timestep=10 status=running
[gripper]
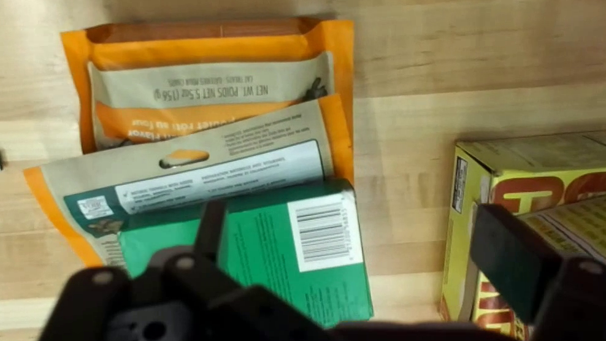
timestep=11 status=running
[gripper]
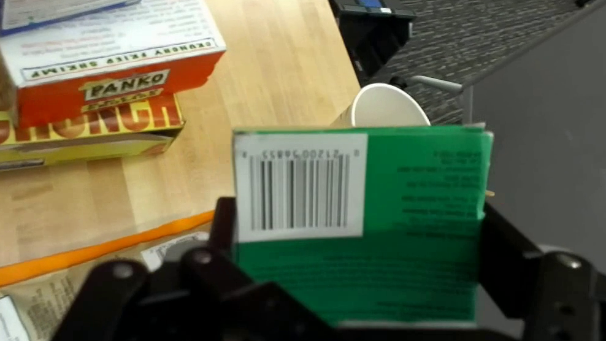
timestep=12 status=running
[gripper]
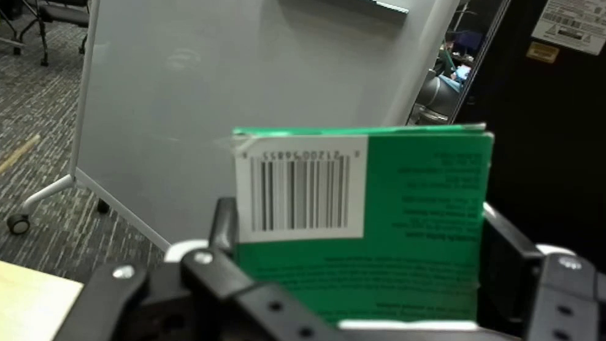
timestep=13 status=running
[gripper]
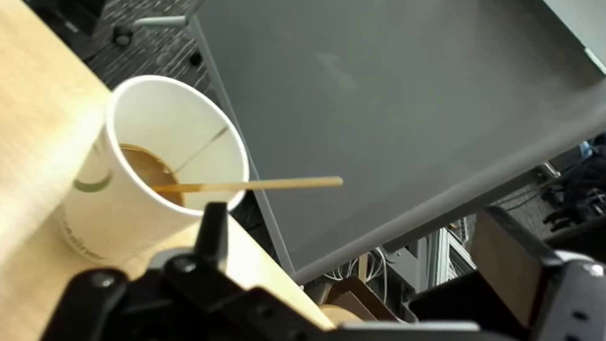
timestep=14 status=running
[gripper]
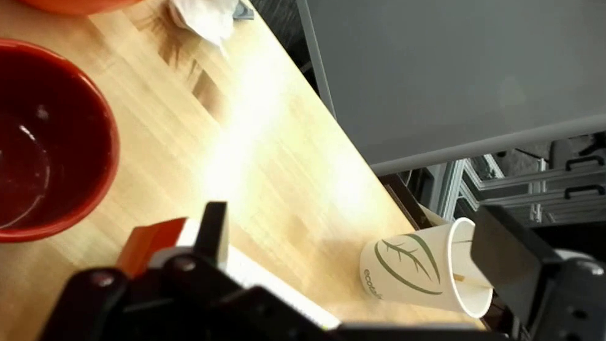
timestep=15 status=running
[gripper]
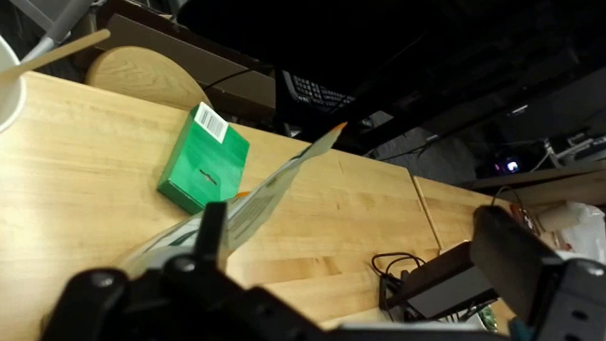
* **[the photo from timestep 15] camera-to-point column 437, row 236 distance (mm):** 955
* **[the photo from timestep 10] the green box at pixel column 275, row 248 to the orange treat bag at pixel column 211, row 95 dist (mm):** 90
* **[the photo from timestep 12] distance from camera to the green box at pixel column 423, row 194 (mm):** 149
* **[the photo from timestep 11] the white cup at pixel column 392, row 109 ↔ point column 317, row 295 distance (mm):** 276
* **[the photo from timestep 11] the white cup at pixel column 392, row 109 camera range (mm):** 407
